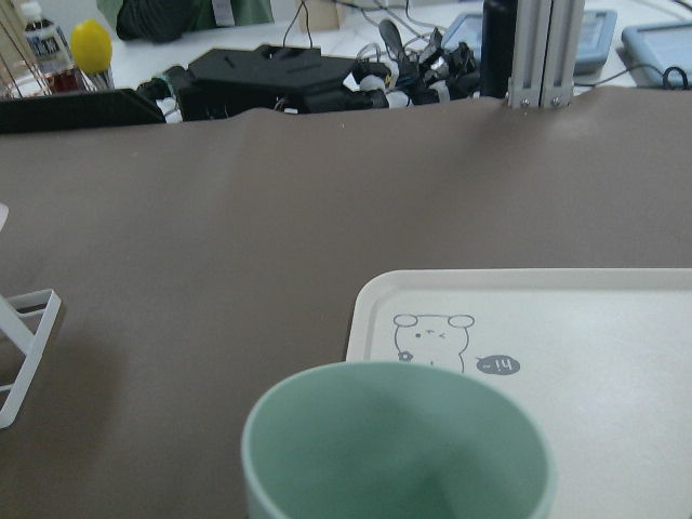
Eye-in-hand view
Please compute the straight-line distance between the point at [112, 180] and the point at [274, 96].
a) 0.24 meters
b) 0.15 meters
a
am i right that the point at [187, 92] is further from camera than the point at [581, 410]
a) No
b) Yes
b
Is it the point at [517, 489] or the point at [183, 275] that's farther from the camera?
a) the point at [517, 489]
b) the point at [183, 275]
b
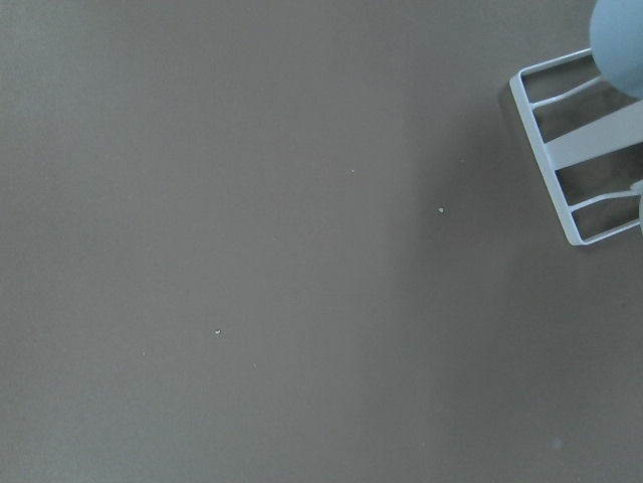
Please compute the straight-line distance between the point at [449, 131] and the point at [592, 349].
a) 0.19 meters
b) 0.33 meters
a
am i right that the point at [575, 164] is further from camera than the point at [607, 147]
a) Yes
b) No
a
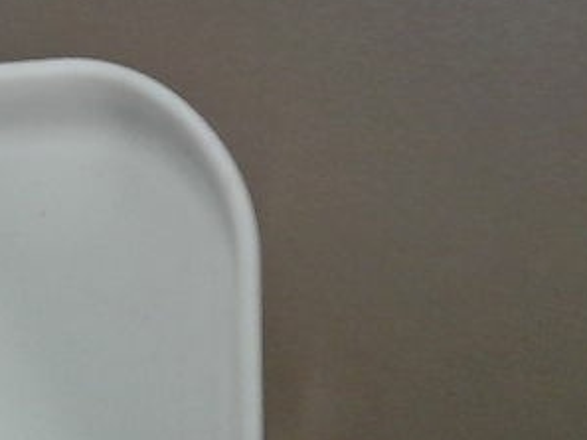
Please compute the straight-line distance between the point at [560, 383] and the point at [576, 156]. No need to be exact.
0.05 meters
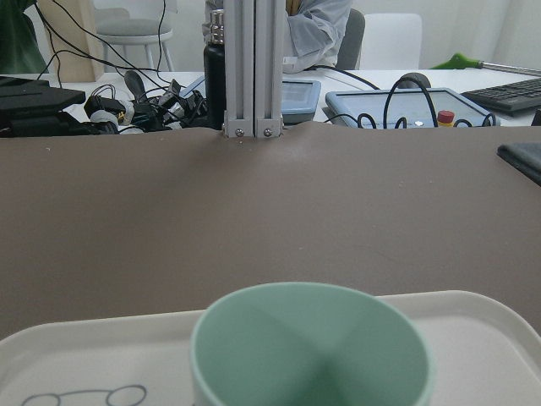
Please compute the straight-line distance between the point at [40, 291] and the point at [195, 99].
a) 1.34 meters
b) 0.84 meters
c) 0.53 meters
c
